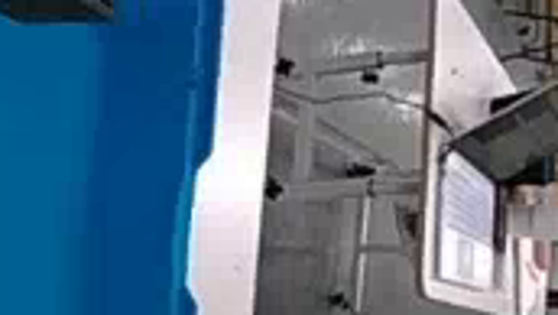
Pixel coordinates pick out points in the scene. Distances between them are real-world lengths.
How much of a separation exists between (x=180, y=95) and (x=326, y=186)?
974 mm

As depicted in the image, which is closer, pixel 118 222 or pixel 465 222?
pixel 118 222

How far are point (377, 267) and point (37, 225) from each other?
2467 millimetres

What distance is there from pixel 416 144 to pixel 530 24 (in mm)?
2419

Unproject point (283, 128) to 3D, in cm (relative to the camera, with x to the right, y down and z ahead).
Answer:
(2.4, -8.8, 222.2)

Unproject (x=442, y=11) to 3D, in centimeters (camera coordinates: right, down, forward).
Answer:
(31.0, -27.3, 131.2)

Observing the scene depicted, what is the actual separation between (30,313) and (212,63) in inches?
7.09

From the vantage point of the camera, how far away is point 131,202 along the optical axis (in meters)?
0.438

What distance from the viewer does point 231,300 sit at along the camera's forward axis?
23.15 inches

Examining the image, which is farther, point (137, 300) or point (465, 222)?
point (465, 222)

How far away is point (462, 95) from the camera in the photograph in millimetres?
1391

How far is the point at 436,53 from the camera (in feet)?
4.140

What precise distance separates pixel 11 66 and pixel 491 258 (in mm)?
1283

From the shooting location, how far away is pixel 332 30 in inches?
99.53

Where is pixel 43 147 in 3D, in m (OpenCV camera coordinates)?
(-0.133, -0.005, 0.427)

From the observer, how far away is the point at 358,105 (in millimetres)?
2689

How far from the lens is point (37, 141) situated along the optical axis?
1.395 feet

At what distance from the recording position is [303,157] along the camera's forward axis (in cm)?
146.4

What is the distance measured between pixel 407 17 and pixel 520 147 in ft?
6.147

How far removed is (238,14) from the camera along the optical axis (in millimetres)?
608
